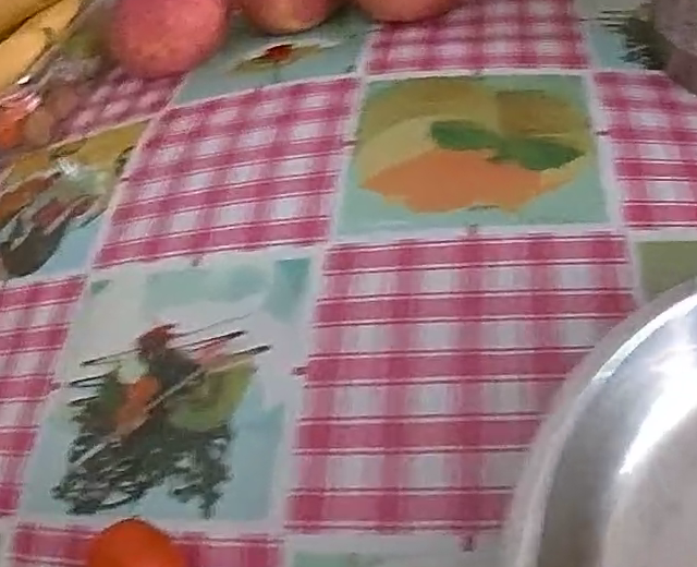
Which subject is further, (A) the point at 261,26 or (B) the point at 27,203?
(A) the point at 261,26

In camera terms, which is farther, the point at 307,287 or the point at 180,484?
the point at 307,287

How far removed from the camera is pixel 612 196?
267mm

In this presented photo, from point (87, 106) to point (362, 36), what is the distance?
0.20m

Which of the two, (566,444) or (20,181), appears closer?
(566,444)

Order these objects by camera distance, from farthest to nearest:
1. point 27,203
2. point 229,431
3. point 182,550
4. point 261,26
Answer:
point 261,26 → point 27,203 → point 229,431 → point 182,550

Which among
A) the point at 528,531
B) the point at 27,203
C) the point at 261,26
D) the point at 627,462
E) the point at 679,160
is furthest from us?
the point at 261,26

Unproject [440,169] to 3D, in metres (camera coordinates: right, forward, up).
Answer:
(0.040, 0.298, 0.052)

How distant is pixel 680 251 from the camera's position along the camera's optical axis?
0.796 ft

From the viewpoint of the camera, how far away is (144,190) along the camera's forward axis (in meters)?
0.34

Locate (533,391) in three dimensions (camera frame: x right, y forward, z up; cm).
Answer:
(6.3, 22.1, -3.7)

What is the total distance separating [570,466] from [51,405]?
218mm

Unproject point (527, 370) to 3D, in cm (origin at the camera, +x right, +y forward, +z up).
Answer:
(6.2, 22.6, -3.0)

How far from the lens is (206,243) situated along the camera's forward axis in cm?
30.6

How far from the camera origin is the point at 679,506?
0.18 meters

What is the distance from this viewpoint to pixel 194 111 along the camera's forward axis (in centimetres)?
38.2

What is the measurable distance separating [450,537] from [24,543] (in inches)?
6.75

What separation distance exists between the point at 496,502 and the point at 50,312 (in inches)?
9.13

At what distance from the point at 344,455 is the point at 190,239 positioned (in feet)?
0.46

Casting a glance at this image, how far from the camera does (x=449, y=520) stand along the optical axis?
0.654 ft

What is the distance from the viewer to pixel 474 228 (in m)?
0.27

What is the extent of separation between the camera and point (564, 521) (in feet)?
0.56

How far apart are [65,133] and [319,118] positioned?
0.637ft
